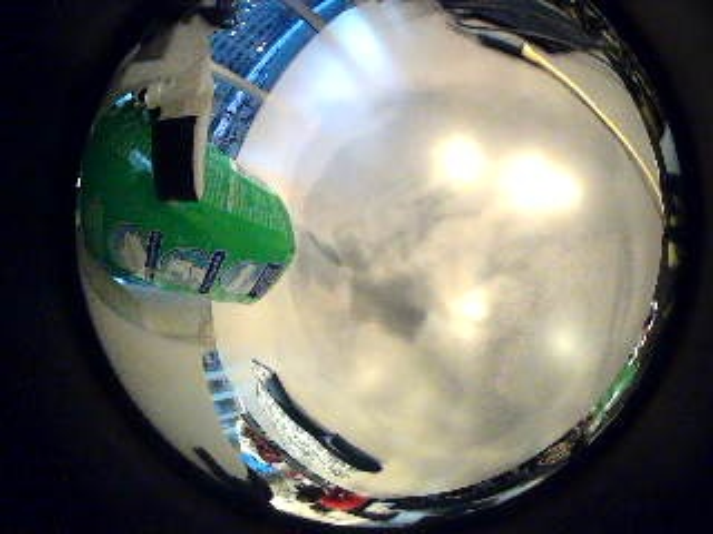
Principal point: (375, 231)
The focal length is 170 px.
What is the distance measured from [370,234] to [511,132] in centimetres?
16.0

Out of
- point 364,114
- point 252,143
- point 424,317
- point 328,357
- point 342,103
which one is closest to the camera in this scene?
point 424,317

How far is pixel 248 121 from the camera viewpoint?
1987mm

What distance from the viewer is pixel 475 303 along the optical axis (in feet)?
0.34

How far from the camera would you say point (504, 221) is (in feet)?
0.35

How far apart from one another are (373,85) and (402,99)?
71 mm

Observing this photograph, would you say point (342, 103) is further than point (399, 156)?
Yes

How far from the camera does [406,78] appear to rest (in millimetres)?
176

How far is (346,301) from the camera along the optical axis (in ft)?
0.51

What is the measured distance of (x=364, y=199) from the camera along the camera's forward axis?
0.17 m

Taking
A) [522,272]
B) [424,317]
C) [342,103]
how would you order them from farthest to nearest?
[342,103] → [424,317] → [522,272]

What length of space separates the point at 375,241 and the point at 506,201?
115 mm

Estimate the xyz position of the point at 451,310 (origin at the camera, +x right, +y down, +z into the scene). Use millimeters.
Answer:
(55, 66, 112)

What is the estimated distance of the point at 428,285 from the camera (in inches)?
4.87

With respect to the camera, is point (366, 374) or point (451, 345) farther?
point (366, 374)

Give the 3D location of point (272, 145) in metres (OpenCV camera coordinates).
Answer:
(-0.235, -0.172, 0.312)

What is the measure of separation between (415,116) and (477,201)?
11.1 cm

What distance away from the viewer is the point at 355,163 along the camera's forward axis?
18.4 centimetres

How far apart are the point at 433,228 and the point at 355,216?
7.9 cm

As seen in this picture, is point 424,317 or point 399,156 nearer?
point 424,317

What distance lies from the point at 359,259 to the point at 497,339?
136mm

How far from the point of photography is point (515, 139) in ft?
0.35

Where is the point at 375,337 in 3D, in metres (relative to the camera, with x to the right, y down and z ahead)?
(-0.003, 0.105, 0.135)
